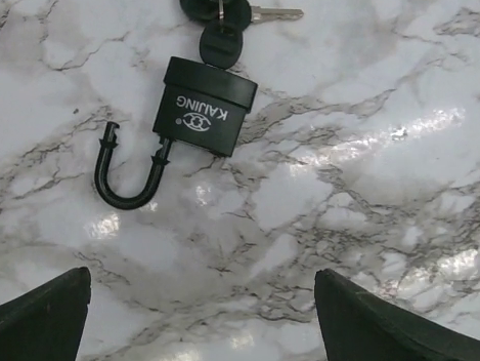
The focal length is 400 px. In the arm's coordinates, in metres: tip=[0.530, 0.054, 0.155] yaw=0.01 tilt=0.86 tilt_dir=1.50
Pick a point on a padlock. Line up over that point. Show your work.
Padlock: at (206, 105)
Going straight down, the gripper lands at: (191, 251)
Offset right in the image: about 0.008 m
Offset up in the image: about 0.092 m
Image right, in the arm's axes = (cos(yaw), sin(yaw)) = (cos(0.01), sin(0.01)) = (1.000, 0.010)
Image up, in the arm's axes = (-sin(yaw), cos(yaw)) = (-0.010, 1.000)
Move = offset right * image right + offset up * image up = 0.008 * (1.000, 0.010) + 0.092 * (-0.010, 1.000) = (0.007, 0.092) m
New position = tip + move = (0.530, 0.054) + (0.007, 0.092) = (0.537, 0.146) m
Distance to move = sqrt(0.007^2 + 0.092^2) = 0.092 m
Lined up to begin with (within 0.02 m)? 0.092 >= 0.02, so no
